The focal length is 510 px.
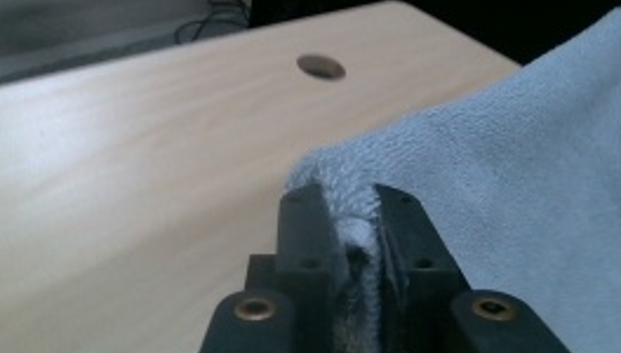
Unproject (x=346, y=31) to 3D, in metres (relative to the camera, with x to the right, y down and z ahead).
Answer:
(0.041, -0.163, 0.584)

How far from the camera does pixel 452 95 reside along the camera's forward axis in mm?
532

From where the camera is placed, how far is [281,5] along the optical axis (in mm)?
1453

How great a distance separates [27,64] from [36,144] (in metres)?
1.348

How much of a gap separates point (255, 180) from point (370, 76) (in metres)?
0.214

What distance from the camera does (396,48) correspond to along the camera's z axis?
58.3 centimetres

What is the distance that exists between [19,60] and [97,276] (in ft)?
4.849

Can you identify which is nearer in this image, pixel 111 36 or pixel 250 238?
pixel 250 238

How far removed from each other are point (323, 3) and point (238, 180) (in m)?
1.117

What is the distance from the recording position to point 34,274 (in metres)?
0.262

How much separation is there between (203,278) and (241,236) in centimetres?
4.1

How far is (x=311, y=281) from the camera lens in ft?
0.260

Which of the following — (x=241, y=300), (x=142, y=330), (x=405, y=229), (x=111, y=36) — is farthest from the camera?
(x=111, y=36)

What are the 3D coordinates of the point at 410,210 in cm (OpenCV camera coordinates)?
(2.1, 0.7, 10.8)

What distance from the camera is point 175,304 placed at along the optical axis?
10.59 inches

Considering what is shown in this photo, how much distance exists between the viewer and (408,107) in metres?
0.491

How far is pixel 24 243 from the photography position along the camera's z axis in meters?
0.275

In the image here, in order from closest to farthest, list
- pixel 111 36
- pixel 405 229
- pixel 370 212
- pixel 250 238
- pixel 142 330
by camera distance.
pixel 405 229 → pixel 370 212 → pixel 142 330 → pixel 250 238 → pixel 111 36

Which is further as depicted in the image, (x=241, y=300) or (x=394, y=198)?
(x=394, y=198)

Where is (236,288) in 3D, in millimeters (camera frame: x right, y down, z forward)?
(-42, 63, 286)

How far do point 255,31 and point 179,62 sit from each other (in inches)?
4.27

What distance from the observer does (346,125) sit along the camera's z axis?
1.440 ft

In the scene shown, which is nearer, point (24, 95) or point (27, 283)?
point (27, 283)
